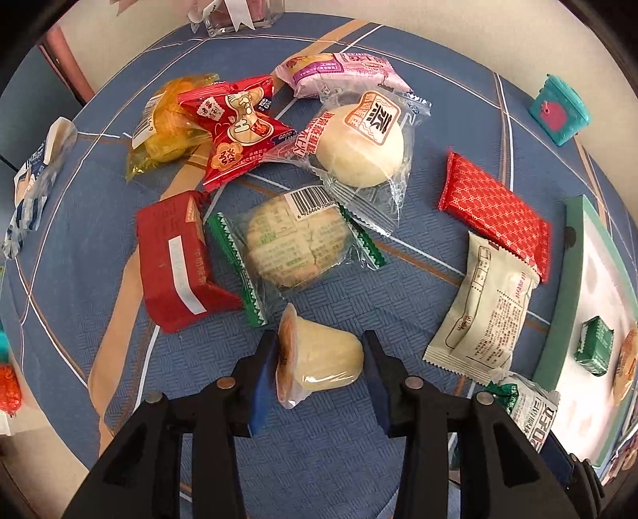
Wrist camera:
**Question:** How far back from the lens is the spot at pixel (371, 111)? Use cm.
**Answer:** The depth is 10.3 centimetres.

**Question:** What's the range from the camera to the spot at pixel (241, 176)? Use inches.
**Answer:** Depth: 5.8 inches.

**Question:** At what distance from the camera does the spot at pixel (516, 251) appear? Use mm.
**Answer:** It's 130 millimetres away.

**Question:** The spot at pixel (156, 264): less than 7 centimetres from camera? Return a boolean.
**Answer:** false

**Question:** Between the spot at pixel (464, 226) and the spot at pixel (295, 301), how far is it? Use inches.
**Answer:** I get 4.7 inches.

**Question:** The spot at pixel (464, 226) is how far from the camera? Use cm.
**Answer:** Somewhere near 14.1 centimetres.

